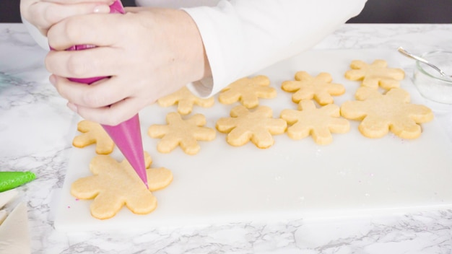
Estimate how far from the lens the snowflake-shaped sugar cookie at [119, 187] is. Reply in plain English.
I'd say 71.3 cm.

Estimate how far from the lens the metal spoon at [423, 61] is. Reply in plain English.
I'd say 86.7 cm.

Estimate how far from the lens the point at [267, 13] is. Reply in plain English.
I'd say 72.8 cm.

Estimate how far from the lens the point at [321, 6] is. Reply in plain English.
I'd say 76.4 cm.

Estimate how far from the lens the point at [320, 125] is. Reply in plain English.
I'd say 79.5 cm.

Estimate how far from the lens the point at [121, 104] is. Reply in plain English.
I'd say 64.3 cm.

